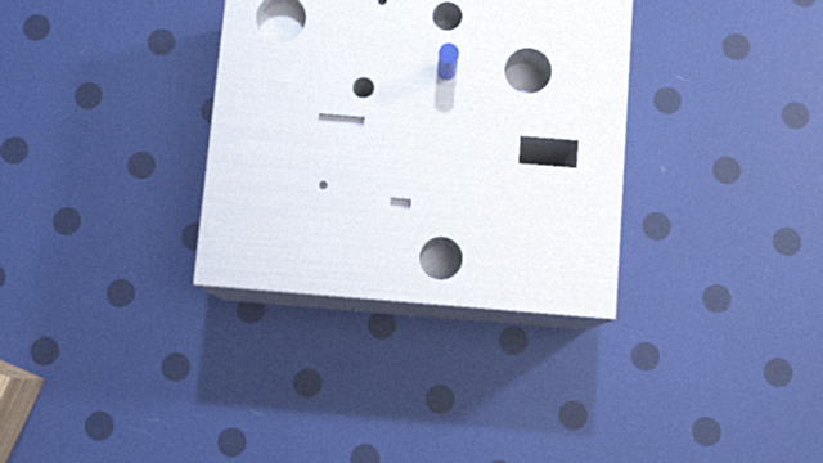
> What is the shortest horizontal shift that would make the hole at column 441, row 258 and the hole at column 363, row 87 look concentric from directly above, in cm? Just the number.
8.4
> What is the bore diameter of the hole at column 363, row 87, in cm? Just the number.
1.0
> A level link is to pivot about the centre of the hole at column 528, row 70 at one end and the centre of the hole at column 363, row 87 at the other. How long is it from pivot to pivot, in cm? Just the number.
7.4
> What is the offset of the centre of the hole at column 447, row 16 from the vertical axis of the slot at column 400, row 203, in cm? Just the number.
8.8
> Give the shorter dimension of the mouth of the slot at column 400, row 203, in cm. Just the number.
0.5
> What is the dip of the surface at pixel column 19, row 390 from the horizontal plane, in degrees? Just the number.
90
